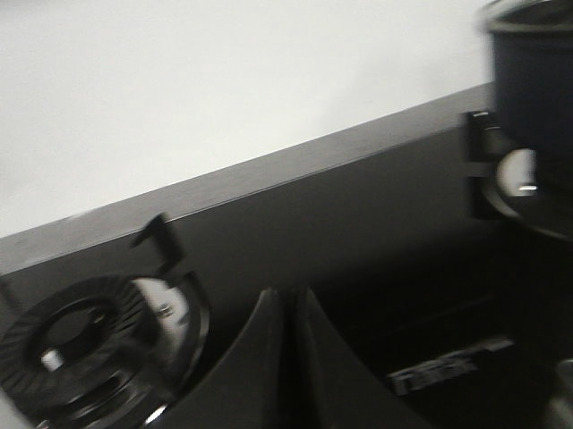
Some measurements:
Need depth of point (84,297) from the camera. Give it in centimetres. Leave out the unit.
33.7
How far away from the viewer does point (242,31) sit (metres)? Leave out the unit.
0.513
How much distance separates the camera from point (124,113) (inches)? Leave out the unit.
21.0
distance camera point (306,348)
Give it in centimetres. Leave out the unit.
7.9
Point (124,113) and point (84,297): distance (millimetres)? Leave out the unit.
267
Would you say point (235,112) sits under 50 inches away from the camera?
yes
